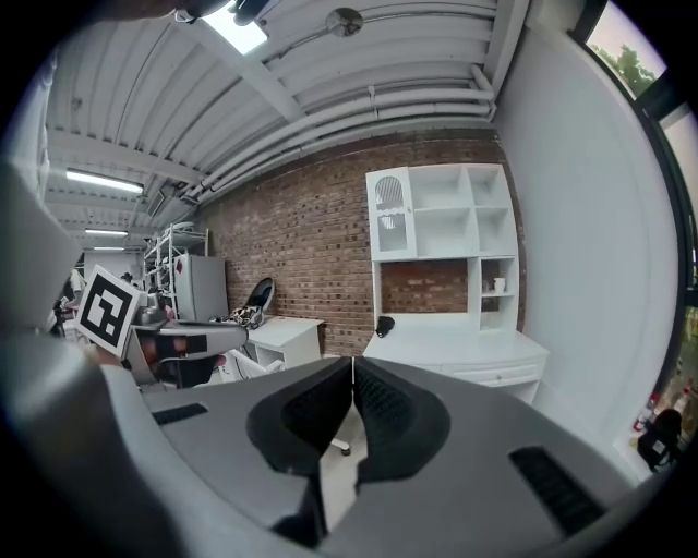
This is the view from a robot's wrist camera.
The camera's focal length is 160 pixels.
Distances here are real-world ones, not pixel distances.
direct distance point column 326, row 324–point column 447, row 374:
1.19 m
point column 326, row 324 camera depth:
1.62 m
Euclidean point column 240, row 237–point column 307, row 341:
1.69 m
